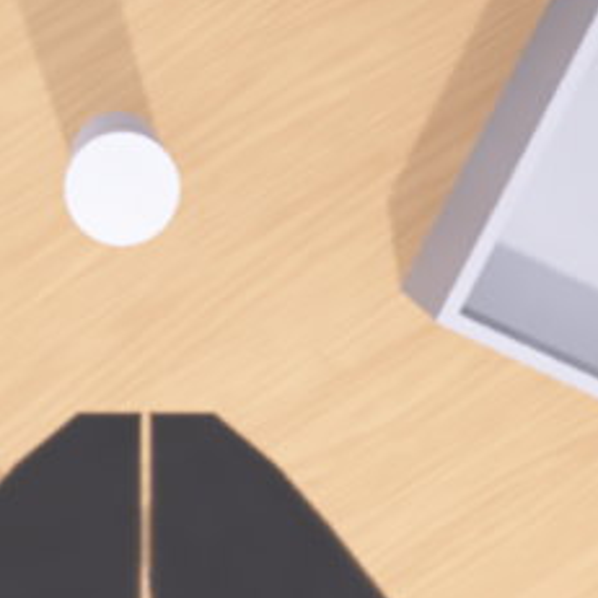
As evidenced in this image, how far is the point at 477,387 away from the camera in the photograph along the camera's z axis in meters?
0.400

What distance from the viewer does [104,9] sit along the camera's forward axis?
0.338 meters

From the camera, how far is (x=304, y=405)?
38.9 cm

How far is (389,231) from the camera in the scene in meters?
0.378

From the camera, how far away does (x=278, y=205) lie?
36.8 centimetres

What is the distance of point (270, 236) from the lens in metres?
0.370

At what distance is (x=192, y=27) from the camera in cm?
34.5
